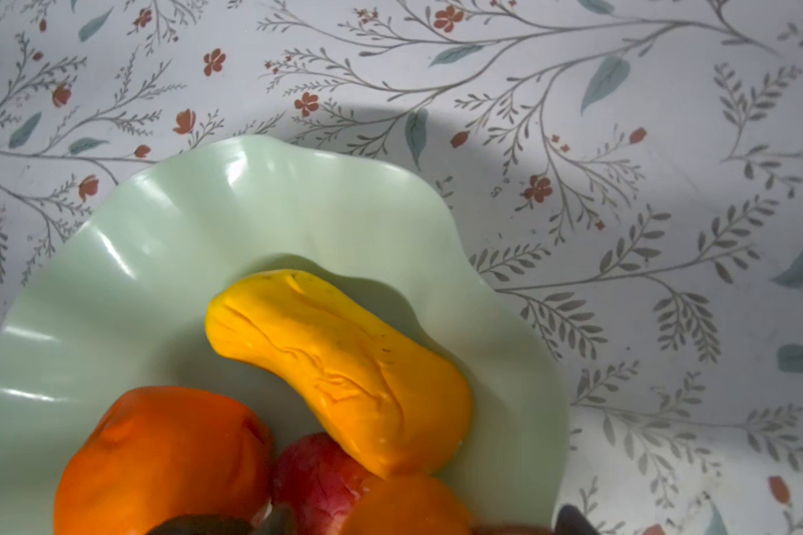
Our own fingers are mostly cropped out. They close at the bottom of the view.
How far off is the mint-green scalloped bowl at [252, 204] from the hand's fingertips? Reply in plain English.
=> Right now, the mint-green scalloped bowl at [252, 204] is 13.3 centimetres from the gripper tips.
